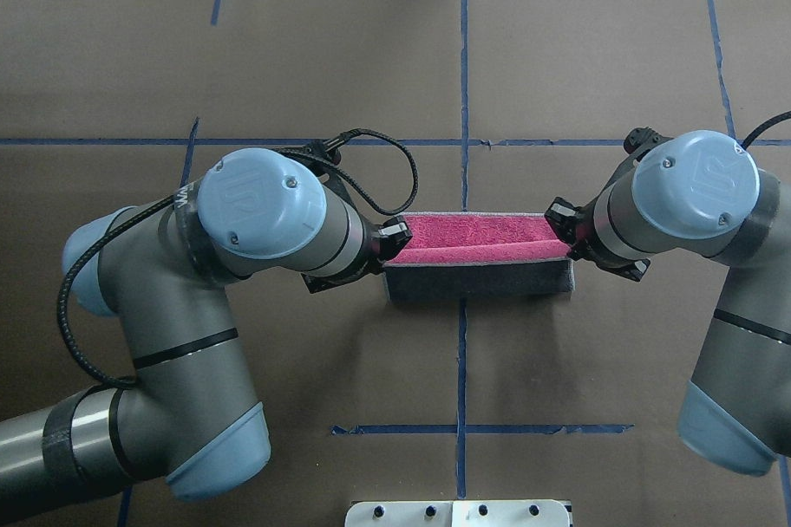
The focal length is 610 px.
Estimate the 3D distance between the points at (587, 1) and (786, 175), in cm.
41.2
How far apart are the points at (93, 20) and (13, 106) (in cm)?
18.1
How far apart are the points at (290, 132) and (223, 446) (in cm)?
55.9
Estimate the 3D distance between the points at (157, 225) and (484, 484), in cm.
49.7
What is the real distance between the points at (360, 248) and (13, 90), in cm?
73.2
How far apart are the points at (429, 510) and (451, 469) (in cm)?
5.4
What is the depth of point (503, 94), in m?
0.928
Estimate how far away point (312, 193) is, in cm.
43.5
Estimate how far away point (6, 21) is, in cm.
97.1
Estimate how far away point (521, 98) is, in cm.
92.7
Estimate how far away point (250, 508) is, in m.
0.718
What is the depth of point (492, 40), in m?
0.962
